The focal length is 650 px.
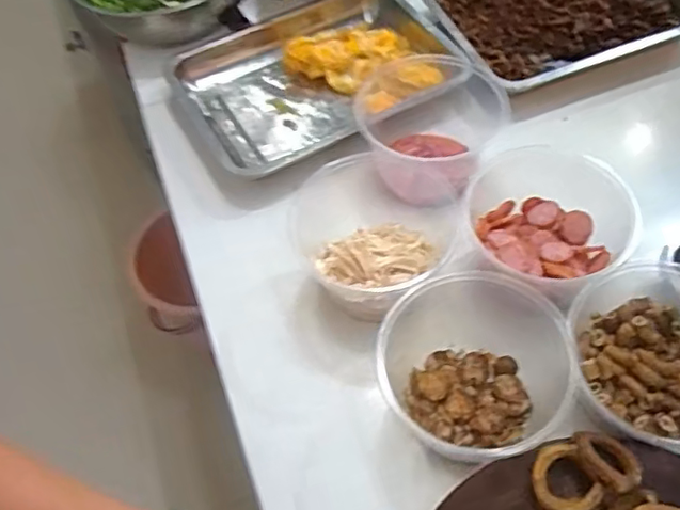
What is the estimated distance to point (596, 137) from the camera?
85.4 cm

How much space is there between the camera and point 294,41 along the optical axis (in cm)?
93.9

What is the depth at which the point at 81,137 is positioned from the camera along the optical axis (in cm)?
187.1

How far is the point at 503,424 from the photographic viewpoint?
1.970 feet

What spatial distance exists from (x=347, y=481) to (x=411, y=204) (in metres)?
0.32

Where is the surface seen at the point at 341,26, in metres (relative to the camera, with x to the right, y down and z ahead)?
(0.002, -0.342, 0.975)

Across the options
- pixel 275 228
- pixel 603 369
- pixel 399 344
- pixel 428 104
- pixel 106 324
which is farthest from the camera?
pixel 106 324

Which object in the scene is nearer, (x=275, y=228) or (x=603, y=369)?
(x=603, y=369)

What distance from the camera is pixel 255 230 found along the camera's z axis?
2.511ft

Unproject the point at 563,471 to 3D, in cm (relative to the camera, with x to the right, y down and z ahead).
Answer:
(19.1, 18.5, 54.5)

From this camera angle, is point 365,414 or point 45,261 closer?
point 365,414

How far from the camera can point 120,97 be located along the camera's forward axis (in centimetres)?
186.0

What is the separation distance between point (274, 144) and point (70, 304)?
1182mm

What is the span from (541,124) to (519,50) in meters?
0.12

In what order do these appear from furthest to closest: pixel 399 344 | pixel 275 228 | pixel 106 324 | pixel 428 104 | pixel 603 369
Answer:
pixel 106 324 > pixel 428 104 > pixel 275 228 > pixel 399 344 > pixel 603 369

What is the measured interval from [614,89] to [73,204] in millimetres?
1495

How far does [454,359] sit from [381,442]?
11.2 centimetres

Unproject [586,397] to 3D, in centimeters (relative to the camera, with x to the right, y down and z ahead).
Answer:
(20.2, 11.7, 52.3)

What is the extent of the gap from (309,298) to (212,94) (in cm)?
37.7

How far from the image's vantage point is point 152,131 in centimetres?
92.7

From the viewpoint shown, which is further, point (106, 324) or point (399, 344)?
point (106, 324)

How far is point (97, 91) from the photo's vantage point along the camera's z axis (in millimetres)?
1883

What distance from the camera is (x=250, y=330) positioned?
71.1 centimetres
